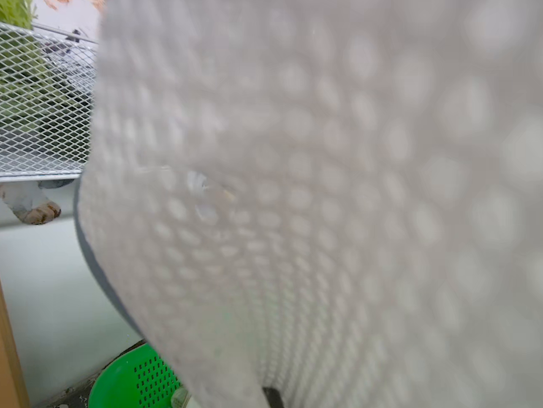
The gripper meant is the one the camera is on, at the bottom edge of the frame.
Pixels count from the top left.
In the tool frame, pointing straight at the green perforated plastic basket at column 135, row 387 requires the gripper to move down.
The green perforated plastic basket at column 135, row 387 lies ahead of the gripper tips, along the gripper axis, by 19.9cm.
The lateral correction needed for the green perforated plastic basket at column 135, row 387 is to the left.
